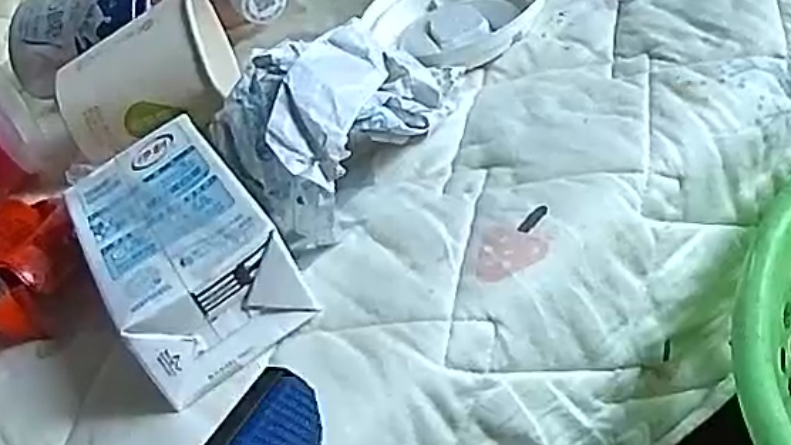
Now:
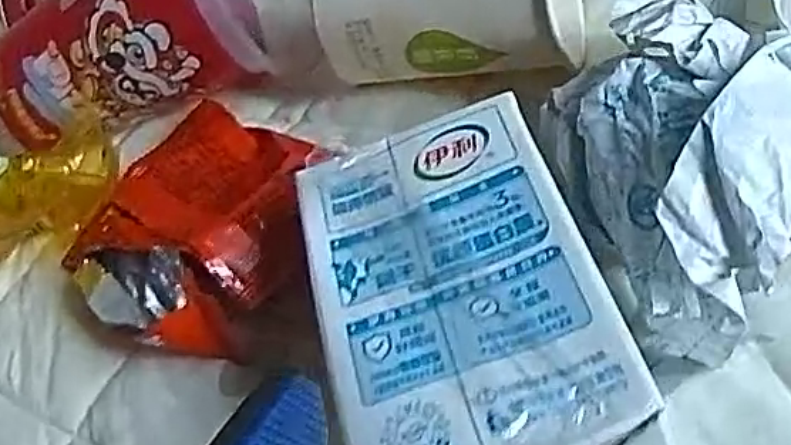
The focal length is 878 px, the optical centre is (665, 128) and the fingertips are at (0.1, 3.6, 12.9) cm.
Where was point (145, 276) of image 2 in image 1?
out of view
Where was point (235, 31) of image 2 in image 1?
[13, 141]
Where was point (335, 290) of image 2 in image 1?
[92, 238]
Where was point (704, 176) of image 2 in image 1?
[289, 112]
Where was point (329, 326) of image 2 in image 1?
[91, 256]
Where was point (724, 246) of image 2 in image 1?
[308, 149]
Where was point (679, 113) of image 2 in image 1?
[274, 87]
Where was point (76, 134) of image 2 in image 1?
out of view
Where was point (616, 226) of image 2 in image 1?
[253, 168]
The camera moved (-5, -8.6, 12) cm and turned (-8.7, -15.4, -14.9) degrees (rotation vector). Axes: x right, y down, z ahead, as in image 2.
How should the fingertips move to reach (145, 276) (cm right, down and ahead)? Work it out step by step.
Match in image 1: out of view, so can't triangulate
Depth ~ 22.0 cm
Right of the camera ~ -15.1 cm
Down from the camera ~ 4.3 cm
Offset = (right, down, depth) - fingertips = (-15.1, 4.3, 22.0) - (0.1, 3.6, 12.9) = (-15.2, 0.7, 9.1) cm
Between the fingers? no
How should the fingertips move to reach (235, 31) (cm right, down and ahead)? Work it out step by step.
Match in image 1: (13, 141)
Lens distortion: too large to triangulate
Depth ~ 27.8 cm
Right of the camera ~ -15.0 cm
Down from the camera ~ -3.4 cm
Offset = (right, down, depth) - fingertips = (-15.0, -3.4, 27.8) - (0.1, 3.6, 12.9) = (-15.1, -7.0, 14.9) cm
Between the fingers? no
